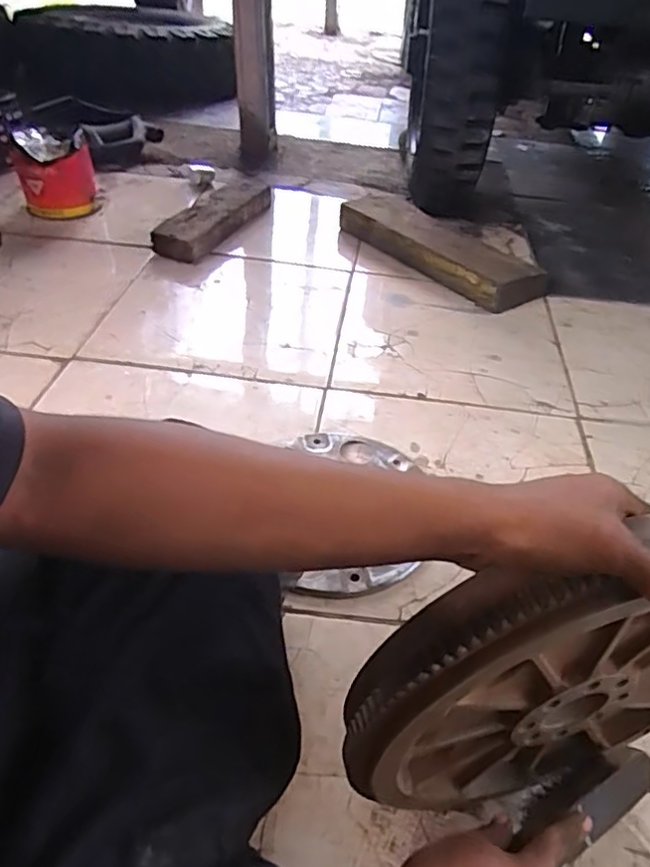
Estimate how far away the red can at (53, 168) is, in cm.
128.3
